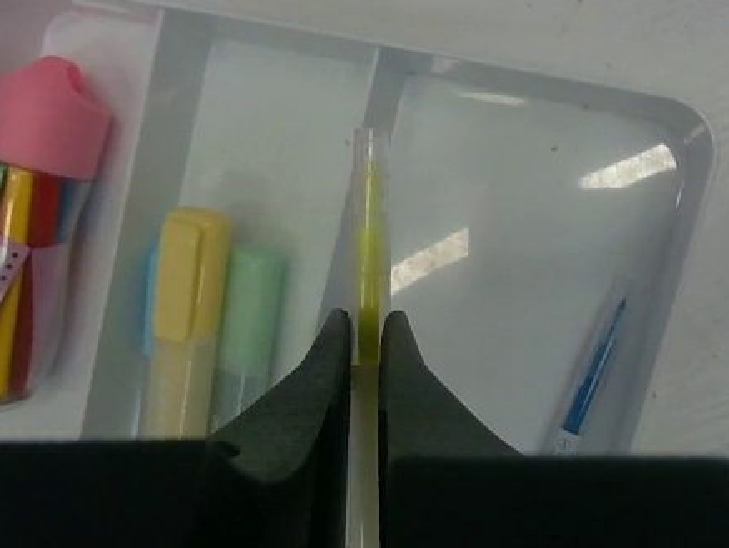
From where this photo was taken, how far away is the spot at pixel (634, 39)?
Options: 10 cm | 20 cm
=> 20 cm
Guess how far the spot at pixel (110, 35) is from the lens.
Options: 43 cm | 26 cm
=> 26 cm
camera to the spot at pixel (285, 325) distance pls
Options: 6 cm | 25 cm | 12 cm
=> 25 cm
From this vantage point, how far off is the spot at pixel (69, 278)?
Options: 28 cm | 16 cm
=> 28 cm
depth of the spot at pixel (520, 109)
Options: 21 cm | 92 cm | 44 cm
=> 21 cm
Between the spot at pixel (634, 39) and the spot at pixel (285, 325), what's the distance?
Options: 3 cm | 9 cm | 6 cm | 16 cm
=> 16 cm
